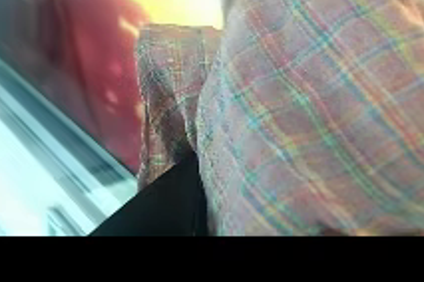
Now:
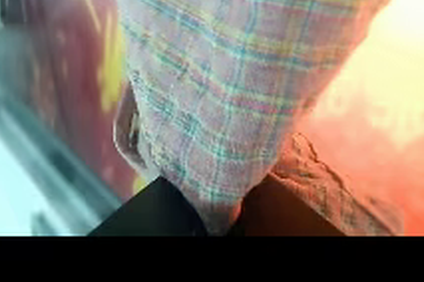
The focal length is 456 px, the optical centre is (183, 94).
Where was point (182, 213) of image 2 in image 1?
on the gripper
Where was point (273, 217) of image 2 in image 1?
on the gripper
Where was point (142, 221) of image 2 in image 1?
on the gripper
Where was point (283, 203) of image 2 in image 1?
on the gripper
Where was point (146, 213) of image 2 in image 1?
on the gripper
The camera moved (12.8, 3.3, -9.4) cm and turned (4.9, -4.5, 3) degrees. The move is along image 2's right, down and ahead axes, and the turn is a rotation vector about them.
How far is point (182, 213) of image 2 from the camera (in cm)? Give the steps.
Same point in image 1: it moves with the camera, so can't triangulate
Depth: about 11.2 cm
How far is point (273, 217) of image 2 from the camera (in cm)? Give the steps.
Same point in image 1: it moves with the camera, so can't triangulate
Depth: about 10.9 cm
